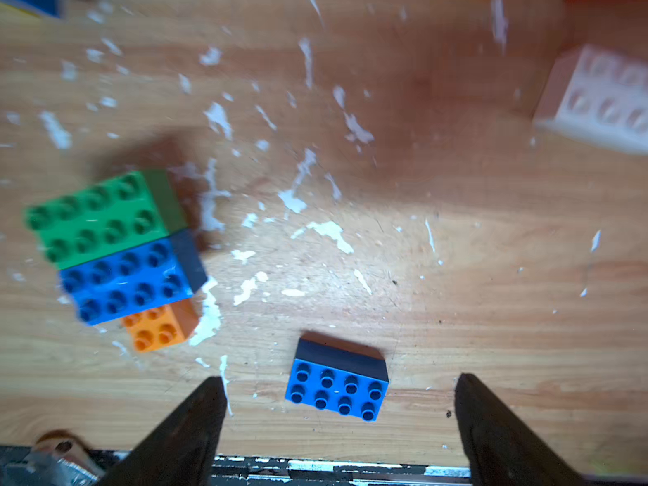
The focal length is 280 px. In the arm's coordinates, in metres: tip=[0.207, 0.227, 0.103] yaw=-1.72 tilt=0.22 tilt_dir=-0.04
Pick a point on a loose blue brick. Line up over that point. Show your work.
Loose blue brick: pixel (335, 394)
Where the gripper would land: (347, 278)
Offset right in the picture ≈ -0.007 m
Offset up in the picture ≈ -0.069 m
Picture right, in the arm's axes = (cos(yaw), sin(yaw)) = (cos(-1.72), sin(-1.72)) = (-0.149, -0.989)
Picture up, in the arm's axes = (-sin(yaw), cos(yaw)) = (0.989, -0.149)
Move = offset right * picture right + offset up * picture up = -0.007 * (-0.149, -0.989) + (-0.069) * (0.989, -0.149) = (-0.067, 0.017) m
Goal = tip + move = (0.207, 0.227) + (-0.067, 0.017) = (0.140, 0.244) m
Length of the move = sqrt((-0.067)^2 + 0.017^2) = 0.069 m
Already lined up (within 0.02 m)? 0.069 >= 0.02, so no
